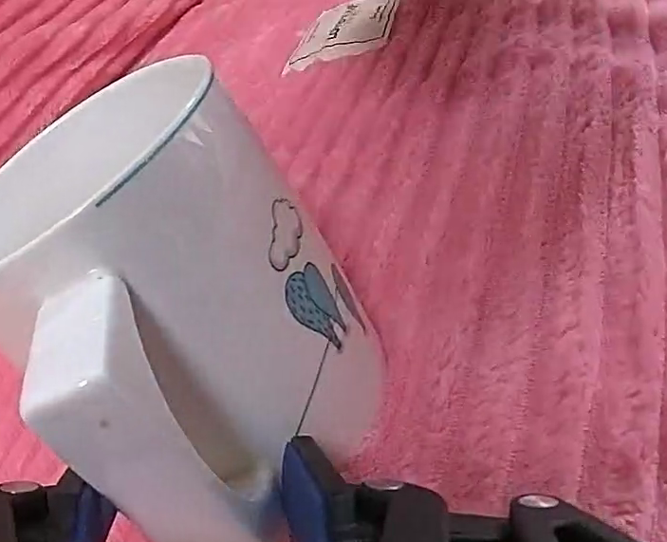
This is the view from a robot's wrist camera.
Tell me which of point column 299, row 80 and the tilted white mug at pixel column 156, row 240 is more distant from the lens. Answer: point column 299, row 80
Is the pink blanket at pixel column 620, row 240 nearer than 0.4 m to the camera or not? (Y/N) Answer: Y
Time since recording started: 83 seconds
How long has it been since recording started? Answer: 83 seconds
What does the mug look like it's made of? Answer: Glazed ceramic or porcelain
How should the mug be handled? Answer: Grip it gently but securely; it could break.
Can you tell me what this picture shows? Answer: A white mug decorated with a cloud and blue balloons is tilted near dark gripper fingers, above a pink ribbed fabric with a small printed label on it.
